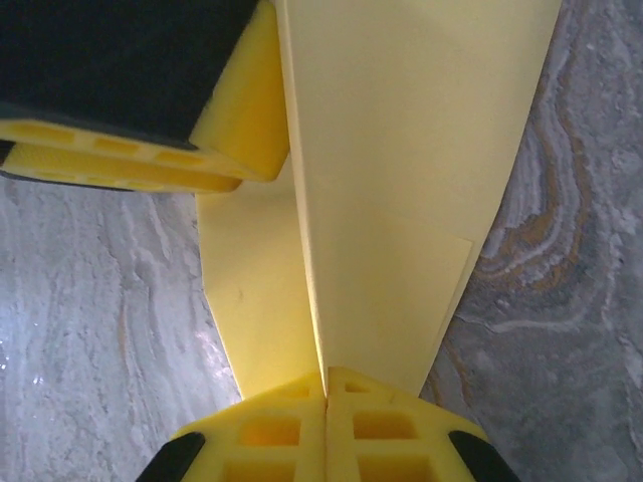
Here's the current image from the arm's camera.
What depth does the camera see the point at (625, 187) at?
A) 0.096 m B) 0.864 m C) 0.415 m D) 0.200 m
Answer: A) 0.096 m
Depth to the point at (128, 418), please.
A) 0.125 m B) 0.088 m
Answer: A) 0.125 m
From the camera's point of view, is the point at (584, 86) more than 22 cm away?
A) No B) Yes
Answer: A) No
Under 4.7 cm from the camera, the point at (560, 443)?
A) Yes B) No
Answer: B) No
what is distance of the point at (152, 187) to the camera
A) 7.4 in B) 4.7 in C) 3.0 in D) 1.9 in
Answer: B) 4.7 in
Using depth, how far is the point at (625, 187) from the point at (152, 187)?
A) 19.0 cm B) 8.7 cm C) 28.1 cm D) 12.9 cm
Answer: D) 12.9 cm
